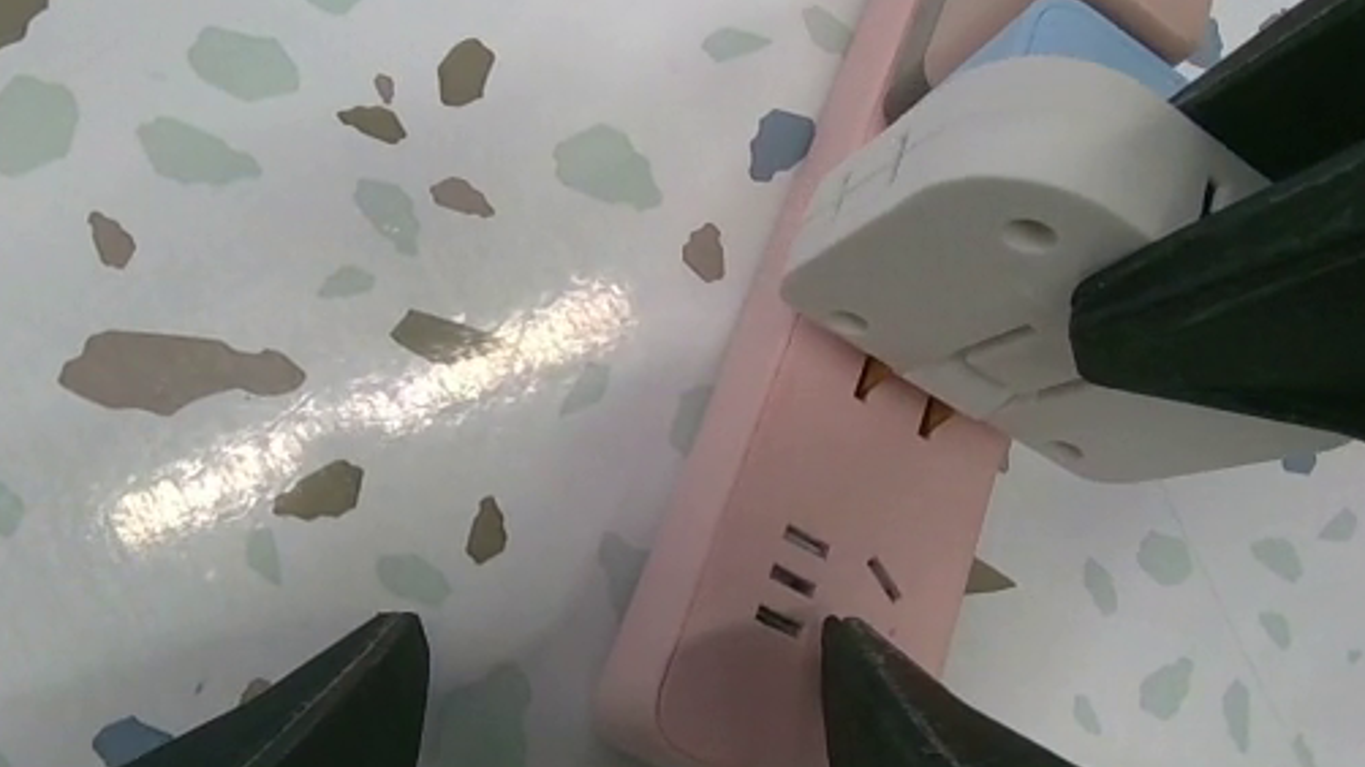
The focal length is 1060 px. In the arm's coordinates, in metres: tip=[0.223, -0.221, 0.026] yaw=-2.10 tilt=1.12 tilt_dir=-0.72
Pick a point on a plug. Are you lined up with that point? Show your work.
Plug: at (974, 251)
Going straight down, the gripper lands at: (585, 645)
Gap right in the picture ≈ 0.023 m
Gap up in the picture ≈ 0.039 m
Picture right, in the arm's axes = (cos(yaw), sin(yaw)) = (cos(-2.10), sin(-2.10)) = (-0.505, -0.863)
Picture up, in the arm's axes = (-sin(yaw), cos(yaw)) = (0.863, -0.505)
Move = gap right × picture right + gap up × picture up = 0.023 × (-0.505, -0.863) + 0.039 × (0.863, -0.505) = (0.022, -0.040) m
Target = tip + move = (0.223, -0.221) + (0.022, -0.040) = (0.245, -0.261) m
Length of the move = √(0.022² + (-0.040)²) = 0.046 m
Lined up (within 0.02 m)? 0.046 ≥ 0.02, so no
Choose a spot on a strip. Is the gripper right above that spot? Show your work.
Strip: at (770, 621)
Going straight down, the gripper lands at: (585, 645)
Gap right in the picture ≈ 0.020 m
Gap up in the picture ≈ 0.001 m
Picture right, in the arm's axes = (cos(yaw), sin(yaw)) = (cos(-2.10), sin(-2.10)) = (-0.505, -0.863)
Picture up, in the arm's axes = (-sin(yaw), cos(yaw)) = (0.863, -0.505)
Move = gap right × picture right + gap up × picture up = 0.020 × (-0.505, -0.863) + 0.001 × (0.863, -0.505) = (-0.009, -0.018) m
Target = tip + move = (0.223, -0.221) + (-0.009, -0.018) = (0.214, -0.239) m
Length of the move = √((-0.009)² + (-0.018)²) = 0.02012 m
Lined up (within 0.02 m)? 0.02012 ≥ 0.02, so no
